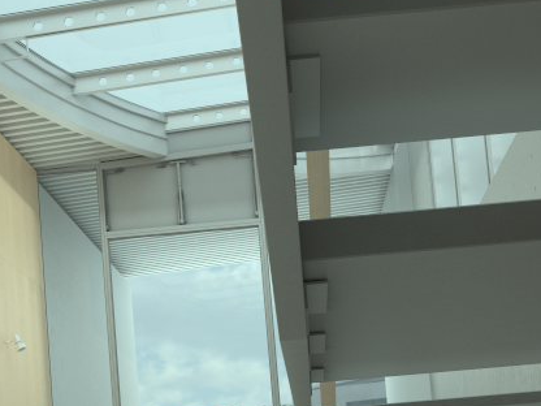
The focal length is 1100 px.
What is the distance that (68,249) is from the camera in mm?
14118

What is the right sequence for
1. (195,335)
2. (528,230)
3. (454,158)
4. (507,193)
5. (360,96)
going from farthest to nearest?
(195,335), (454,158), (507,193), (528,230), (360,96)

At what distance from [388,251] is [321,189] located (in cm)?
224

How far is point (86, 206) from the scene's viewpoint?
14.3m

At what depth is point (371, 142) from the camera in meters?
1.84

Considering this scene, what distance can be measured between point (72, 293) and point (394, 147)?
445cm

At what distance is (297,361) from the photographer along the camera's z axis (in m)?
2.22

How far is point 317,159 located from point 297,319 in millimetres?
2064

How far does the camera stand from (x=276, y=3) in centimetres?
128

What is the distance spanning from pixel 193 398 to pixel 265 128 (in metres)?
12.4

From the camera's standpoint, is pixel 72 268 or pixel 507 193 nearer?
pixel 507 193

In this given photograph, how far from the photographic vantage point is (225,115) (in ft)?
47.5

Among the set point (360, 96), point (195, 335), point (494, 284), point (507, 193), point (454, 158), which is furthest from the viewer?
point (195, 335)

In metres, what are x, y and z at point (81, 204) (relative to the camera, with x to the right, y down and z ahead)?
(-2.39, 0.05, 14.26)

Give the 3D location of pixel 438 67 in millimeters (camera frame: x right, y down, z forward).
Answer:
(229, -179, 1562)

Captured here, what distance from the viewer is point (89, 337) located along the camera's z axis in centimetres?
1380

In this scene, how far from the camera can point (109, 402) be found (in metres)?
13.6

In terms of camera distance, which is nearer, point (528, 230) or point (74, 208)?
point (528, 230)

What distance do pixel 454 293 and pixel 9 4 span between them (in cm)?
937

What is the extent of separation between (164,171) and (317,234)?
12619mm

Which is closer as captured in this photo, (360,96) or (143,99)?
(360,96)

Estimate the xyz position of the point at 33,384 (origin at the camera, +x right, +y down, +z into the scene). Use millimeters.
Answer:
(-2768, 2099, 12746)

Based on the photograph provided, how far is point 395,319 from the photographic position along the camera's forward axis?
247 centimetres
